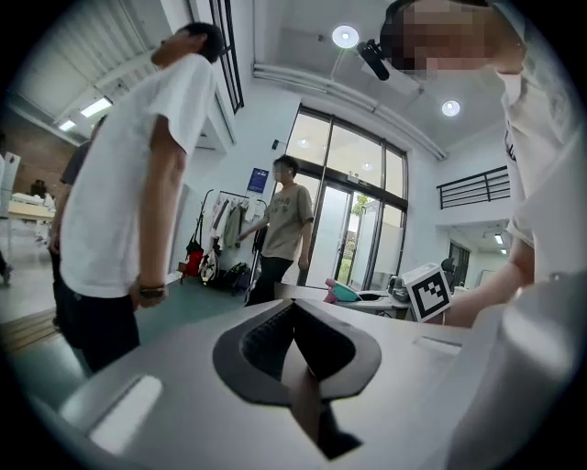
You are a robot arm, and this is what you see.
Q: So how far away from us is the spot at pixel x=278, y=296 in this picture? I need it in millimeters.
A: 556 mm
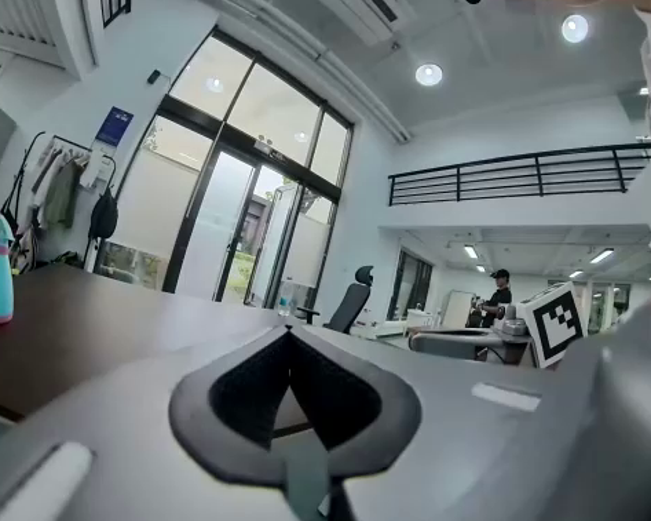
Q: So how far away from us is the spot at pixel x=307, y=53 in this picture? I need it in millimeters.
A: 2578 mm
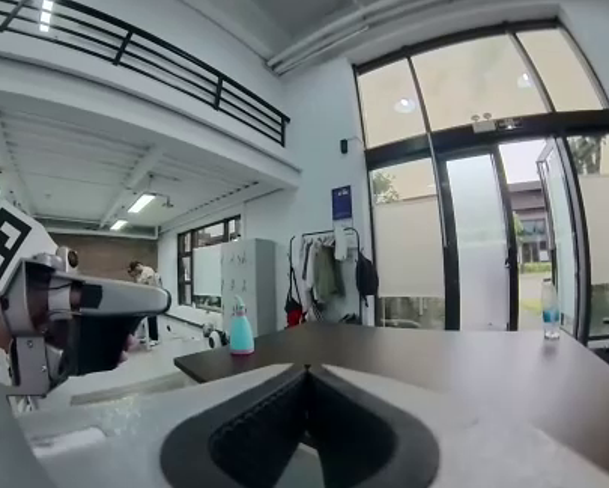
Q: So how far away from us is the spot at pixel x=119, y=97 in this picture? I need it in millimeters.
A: 1440 mm
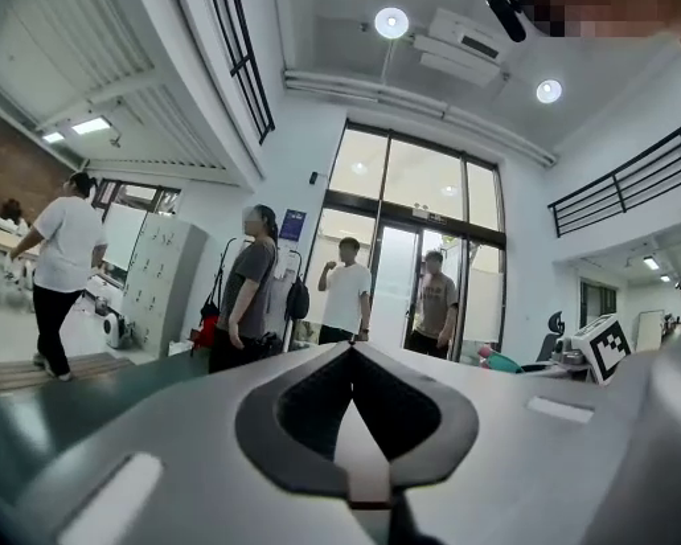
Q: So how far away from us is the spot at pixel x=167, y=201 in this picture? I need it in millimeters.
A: 2777 mm
